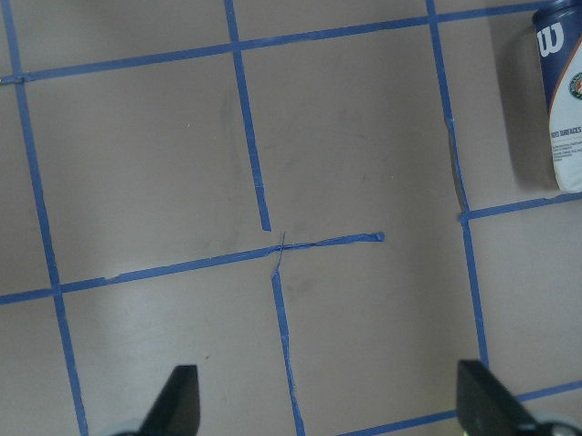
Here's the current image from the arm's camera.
> If I'm looking through this camera, how far away is the spot at (533, 201)?
A. 265 millimeters
B. 134 millimeters
C. 68 millimeters
D. 523 millimeters
D.
> If I'm looking through this camera, how far away is the spot at (280, 223)?
A. 2055 millimeters
B. 1011 millimeters
C. 498 millimeters
D. 4176 millimeters
C.
> If I'm looking through this camera, how far away is the spot at (281, 67)?
A. 2171 millimeters
B. 806 millimeters
C. 491 millimeters
D. 1323 millimeters
C.
> If I'm looking through this camera, how far away is the spot at (413, 23)?
A. 841 millimeters
B. 503 millimeters
B.
> If I'm looking through this camera, how far away is the spot at (527, 137)?
A. 519 millimeters
B. 283 millimeters
C. 1745 millimeters
D. 952 millimeters
A.
> If I'm looking through this camera, how far away is the spot at (320, 405)?
A. 868 millimeters
B. 510 millimeters
C. 176 millimeters
D. 299 millimeters
B.
> Determine whether the spot at (469, 32) is positioned at a distance of less than 400 millimeters from the camera.
A. No
B. Yes
A.
